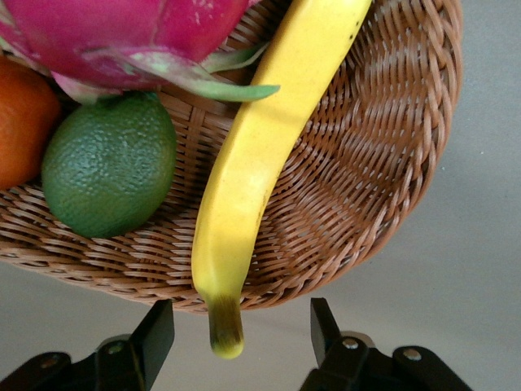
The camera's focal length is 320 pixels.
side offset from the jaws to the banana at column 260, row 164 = 0.010 m right.
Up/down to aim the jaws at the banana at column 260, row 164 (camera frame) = Up.
